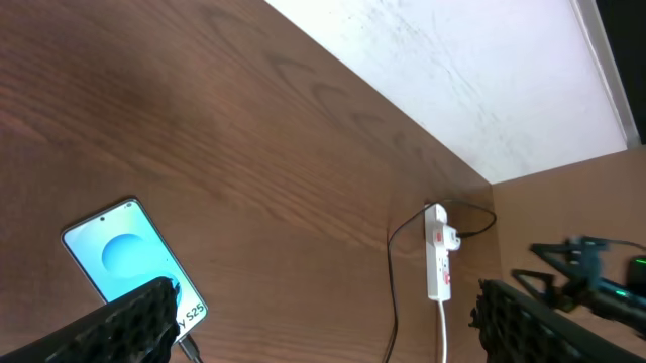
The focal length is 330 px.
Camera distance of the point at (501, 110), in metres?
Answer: Maybe 0.754 metres.
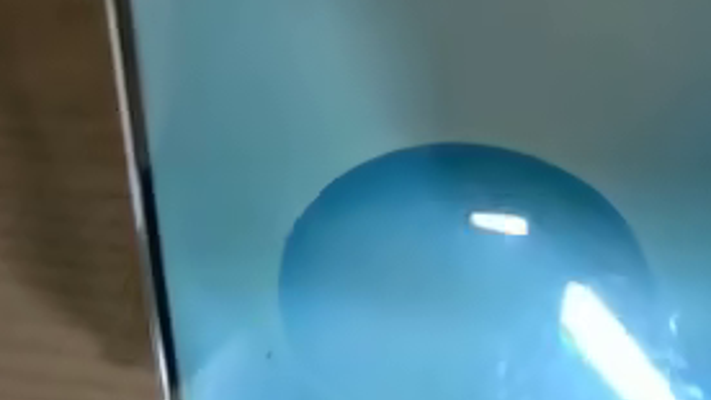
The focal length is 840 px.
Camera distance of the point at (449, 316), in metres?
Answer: Maybe 0.090 metres.
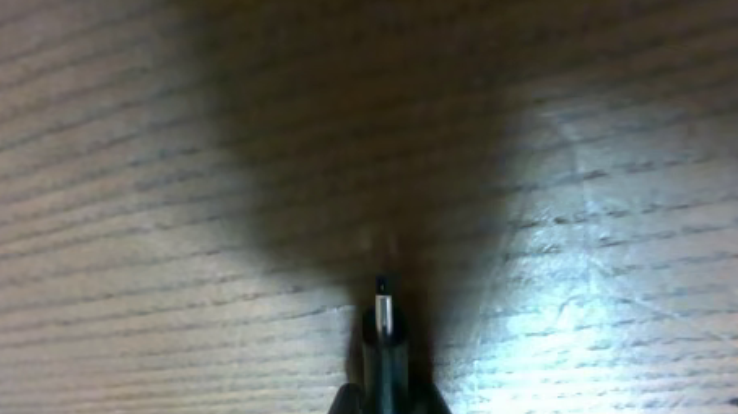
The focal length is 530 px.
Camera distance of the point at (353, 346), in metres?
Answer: Maybe 0.089 metres.
